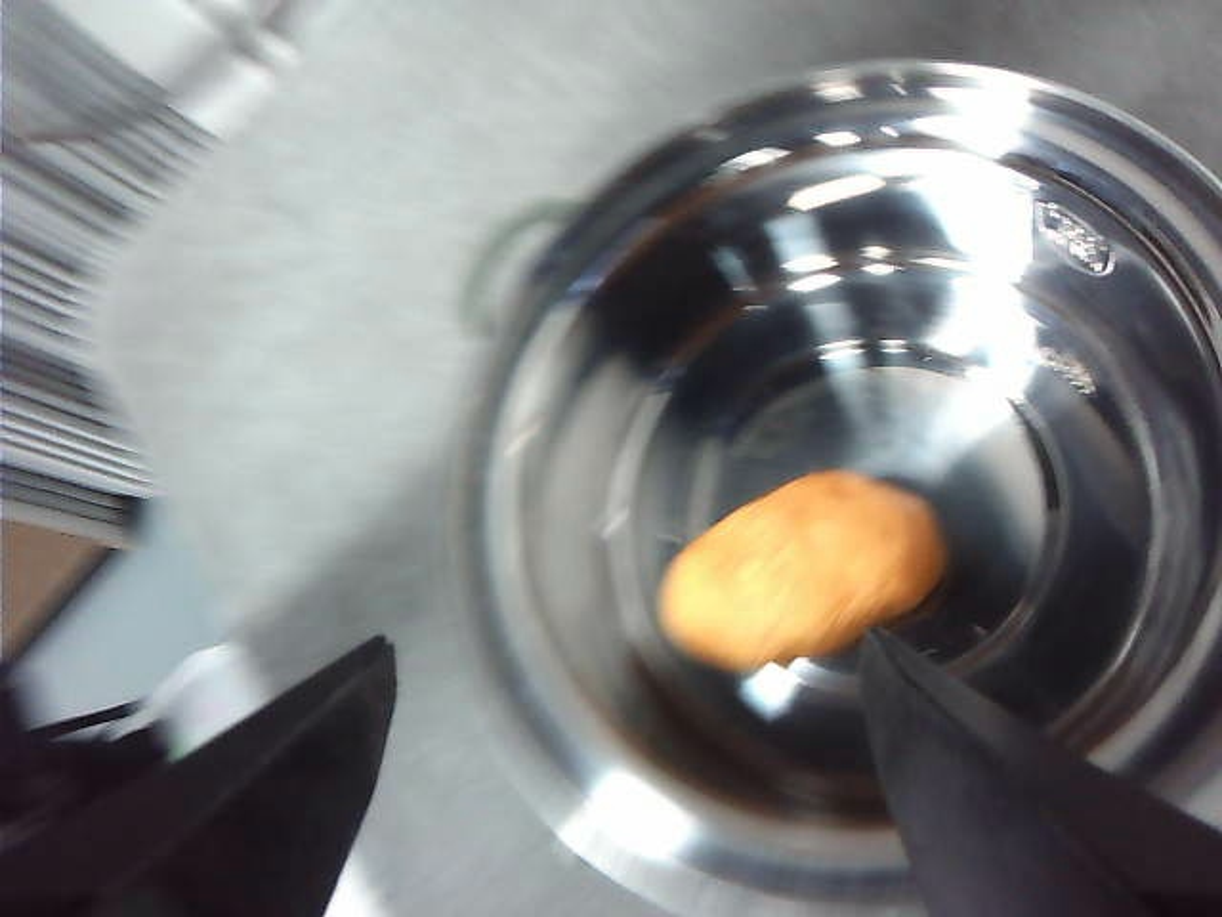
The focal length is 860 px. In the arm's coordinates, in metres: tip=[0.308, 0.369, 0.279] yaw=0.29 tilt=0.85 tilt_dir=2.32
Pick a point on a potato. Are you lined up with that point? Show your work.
Potato: pixel (802, 568)
Going straight down, the gripper lands at: (911, 747)
Error right in the image ~ -0.011 m
Error up in the image ~ 0.046 m
Image right, in the arm's axes = (cos(yaw), sin(yaw)) = (cos(0.29), sin(0.29)) = (0.958, 0.286)
Image up, in the arm's axes = (-sin(yaw), cos(yaw)) = (-0.286, 0.958)
Move = error right * image right + error up * image up = -0.011 * (0.958, 0.286) + 0.046 * (-0.286, 0.958) = (-0.024, 0.041) m
New position = tip + move = (0.308, 0.369) + (-0.024, 0.041) = (0.284, 0.410) m
Distance to move = sqrt((-0.024)**2 + 0.041**2) = 0.048 m
Lined up (within 0.02 m)? 0.048 >= 0.02, so no
